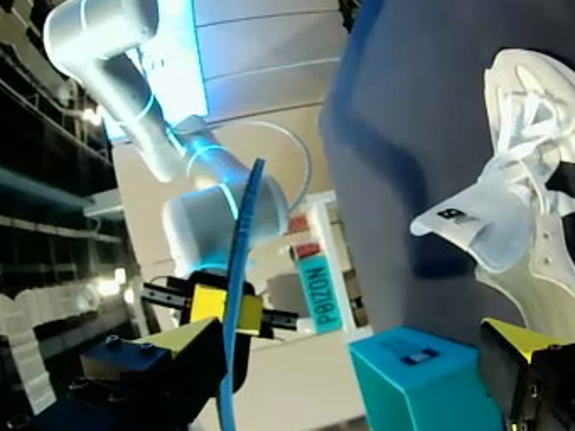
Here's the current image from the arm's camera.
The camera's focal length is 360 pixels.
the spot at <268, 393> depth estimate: 249 cm
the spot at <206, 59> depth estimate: 233 cm
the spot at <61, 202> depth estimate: 520 cm
